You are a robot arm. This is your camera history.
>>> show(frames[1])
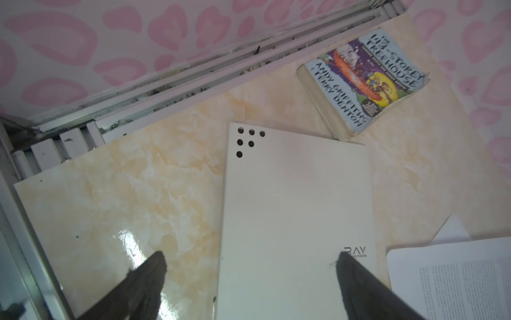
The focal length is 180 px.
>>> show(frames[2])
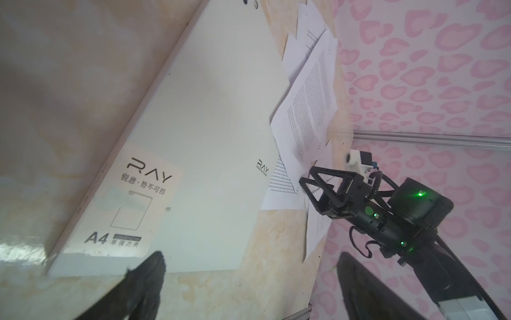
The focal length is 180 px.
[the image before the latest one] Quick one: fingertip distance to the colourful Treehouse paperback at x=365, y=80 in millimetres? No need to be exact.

approximately 319 millimetres

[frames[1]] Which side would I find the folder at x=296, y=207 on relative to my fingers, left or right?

right

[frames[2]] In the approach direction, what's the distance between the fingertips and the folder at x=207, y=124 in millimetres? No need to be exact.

approximately 141 millimetres

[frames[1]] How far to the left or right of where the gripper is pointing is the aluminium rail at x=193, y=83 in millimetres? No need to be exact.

left by 80 millimetres

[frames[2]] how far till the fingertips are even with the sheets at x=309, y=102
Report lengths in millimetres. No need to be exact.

approximately 362 millimetres

